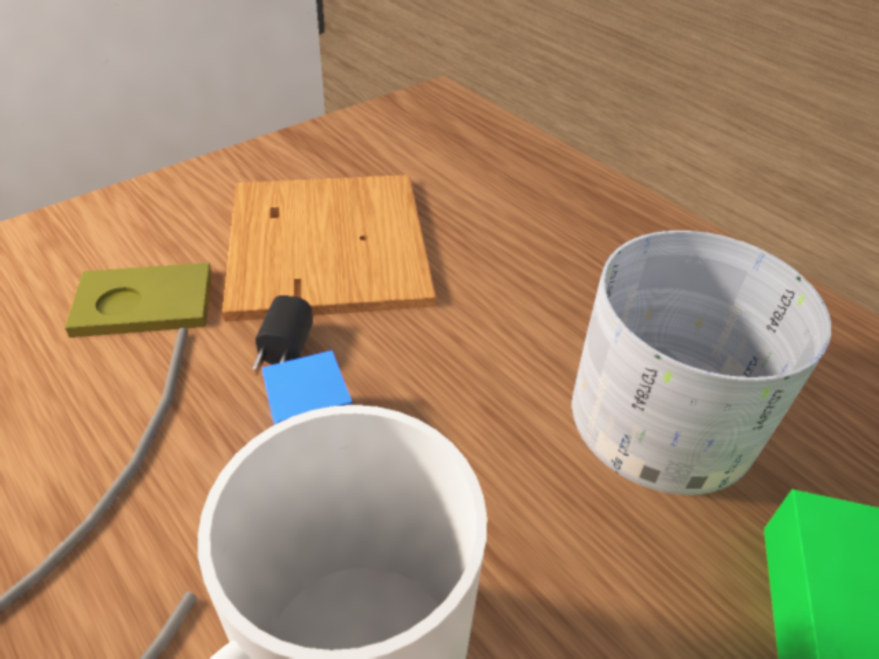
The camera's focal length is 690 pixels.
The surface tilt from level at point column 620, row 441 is 89°.
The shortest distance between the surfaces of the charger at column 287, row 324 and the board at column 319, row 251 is 0.006 meters.
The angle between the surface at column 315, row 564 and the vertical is 0°.
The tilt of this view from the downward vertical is 46°.
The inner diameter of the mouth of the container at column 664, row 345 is 0.095 meters.
